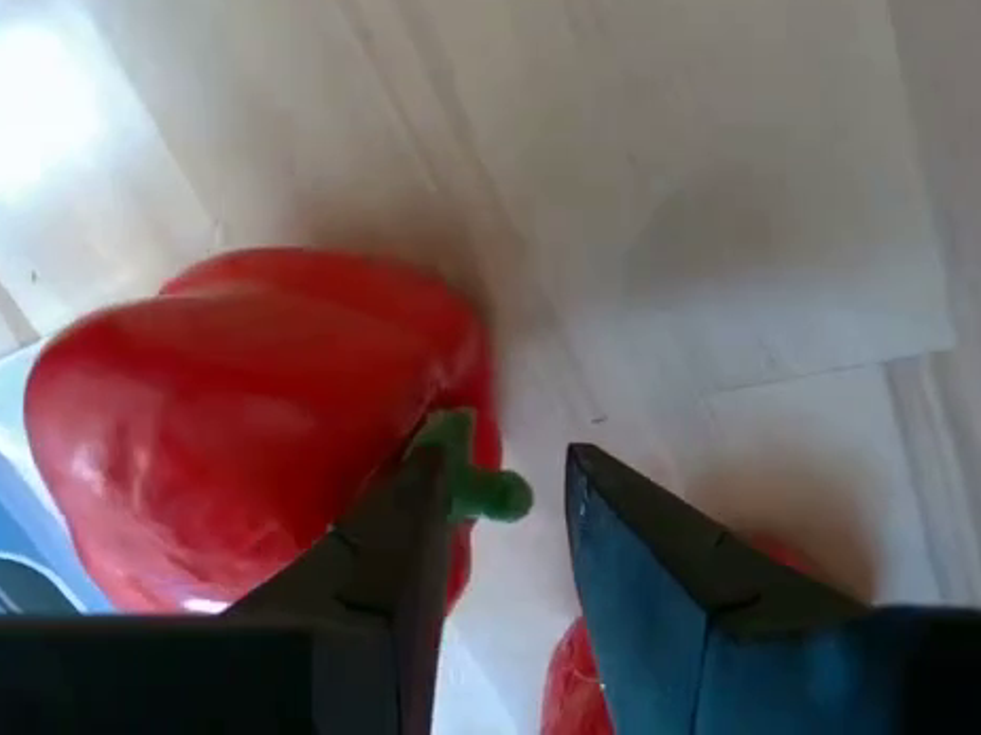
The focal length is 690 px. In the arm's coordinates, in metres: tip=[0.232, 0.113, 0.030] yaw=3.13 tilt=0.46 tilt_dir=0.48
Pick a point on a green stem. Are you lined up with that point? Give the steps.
Green stem: pixel (479, 488)
Going straight down, the gripper lands at: (584, 350)
Gap right in the image ≈ -0.005 m
Gap up in the image ≈ -0.002 m
Image right, in the arm's axes = (cos(yaw), sin(yaw)) = (cos(3.13), sin(3.13)) = (-1.000, 0.012)
Image up, in the arm's axes = (-sin(yaw), cos(yaw)) = (-0.012, -1.000)
Move = gap right * image right + gap up * image up = -0.005 * (-1.000, 0.012) + (-0.002) * (-0.012, -1.000) = (0.005, 0.002) m
New position = tip + move = (0.232, 0.113) + (0.005, 0.002) = (0.237, 0.115) m
Distance to move = sqrt(0.005^2 + 0.002^2) = 0.005 m
Lined up (within 0.02 m)? 0.005 < 0.02, so yes
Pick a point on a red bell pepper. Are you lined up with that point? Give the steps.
Red bell pepper: pixel (257, 450)
Going straight down, the gripper lands at: (584, 350)
Gap right in the image ≈ -0.033 m
Gap up in the image ≈ 0.010 m (measured parallel to the ground, though from here the point appears below the landing spot)
Image right, in the arm's axes = (cos(yaw), sin(yaw)) = (cos(3.13), sin(3.13)) = (-1.000, 0.012)
Image up, in the arm's axes = (-sin(yaw), cos(yaw)) = (-0.012, -1.000)
Move = gap right * image right + gap up * image up = -0.033 * (-1.000, 0.012) + 0.010 * (-0.012, -1.000) = (0.033, -0.010) m
New position = tip + move = (0.232, 0.113) + (0.033, -0.010) = (0.265, 0.103) m
Distance to move = sqrt(0.033^2 + (-0.010)^2) = 0.034 m
Lined up (within 0.02 m)? 0.034 >= 0.02, so no
